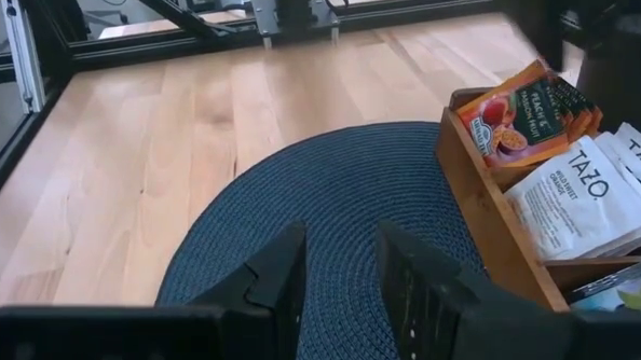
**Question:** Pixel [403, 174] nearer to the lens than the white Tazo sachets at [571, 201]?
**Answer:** no

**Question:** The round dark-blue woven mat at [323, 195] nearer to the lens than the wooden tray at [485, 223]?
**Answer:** no

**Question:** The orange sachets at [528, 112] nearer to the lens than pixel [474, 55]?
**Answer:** yes

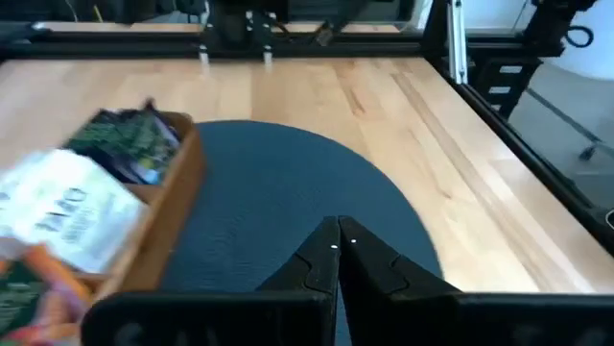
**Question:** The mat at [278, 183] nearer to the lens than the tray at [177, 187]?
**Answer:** no

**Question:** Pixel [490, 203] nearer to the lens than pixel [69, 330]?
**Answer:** no

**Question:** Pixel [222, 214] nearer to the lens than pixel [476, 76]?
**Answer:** yes

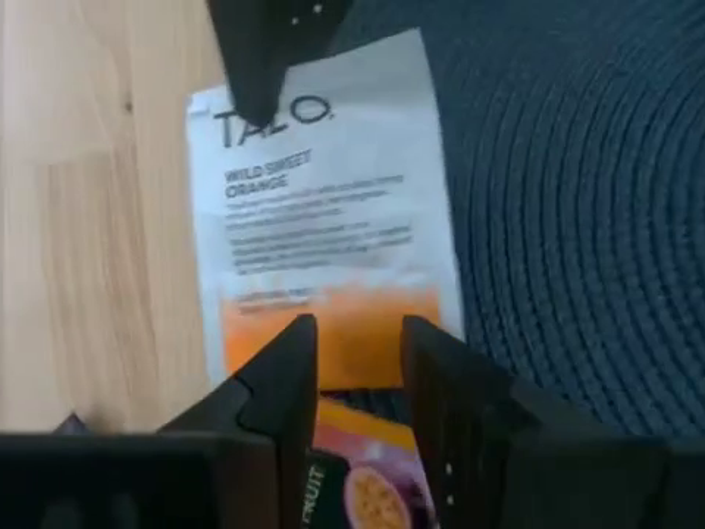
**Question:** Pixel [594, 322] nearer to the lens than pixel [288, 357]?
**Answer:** no

